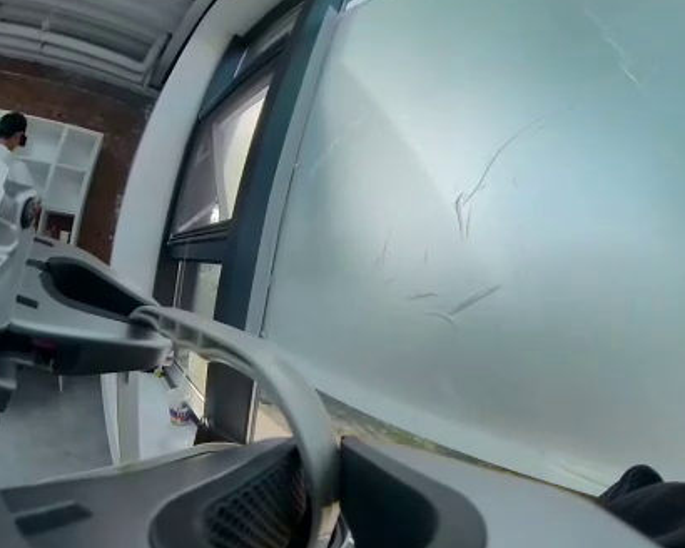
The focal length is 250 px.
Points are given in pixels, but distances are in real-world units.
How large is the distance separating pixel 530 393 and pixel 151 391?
1.290 metres

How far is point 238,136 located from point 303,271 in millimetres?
948

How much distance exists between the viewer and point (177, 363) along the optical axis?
1.078 meters

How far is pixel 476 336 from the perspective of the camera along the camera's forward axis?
338mm

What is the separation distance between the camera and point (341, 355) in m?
0.484

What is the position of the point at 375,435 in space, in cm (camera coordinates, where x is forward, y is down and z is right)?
(40.9, 29.9, 6.4)

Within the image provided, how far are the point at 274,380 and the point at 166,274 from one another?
141.2 cm

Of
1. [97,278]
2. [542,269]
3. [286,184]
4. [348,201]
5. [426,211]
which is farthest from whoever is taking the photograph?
[286,184]

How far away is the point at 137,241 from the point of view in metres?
1.076

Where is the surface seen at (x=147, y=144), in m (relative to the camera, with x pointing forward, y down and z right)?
(1.056, -0.711, -0.988)

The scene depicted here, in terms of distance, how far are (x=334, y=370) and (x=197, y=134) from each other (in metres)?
1.462

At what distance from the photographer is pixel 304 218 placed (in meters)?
0.633

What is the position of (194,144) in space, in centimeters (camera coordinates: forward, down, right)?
(122.2, -74.3, -80.0)

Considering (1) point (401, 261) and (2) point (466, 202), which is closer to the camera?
(2) point (466, 202)

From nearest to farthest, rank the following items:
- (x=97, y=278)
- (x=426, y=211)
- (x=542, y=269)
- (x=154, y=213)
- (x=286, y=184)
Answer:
(x=97, y=278)
(x=542, y=269)
(x=426, y=211)
(x=286, y=184)
(x=154, y=213)

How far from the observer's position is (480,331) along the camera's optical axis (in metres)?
0.336

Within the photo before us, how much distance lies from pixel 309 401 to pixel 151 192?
149.4cm

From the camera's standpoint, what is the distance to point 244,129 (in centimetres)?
108.4

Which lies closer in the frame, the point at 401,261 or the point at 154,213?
the point at 401,261

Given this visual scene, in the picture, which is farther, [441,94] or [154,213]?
[154,213]

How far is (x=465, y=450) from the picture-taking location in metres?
0.302

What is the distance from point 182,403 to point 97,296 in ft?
2.743

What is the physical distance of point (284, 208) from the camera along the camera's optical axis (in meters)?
0.692
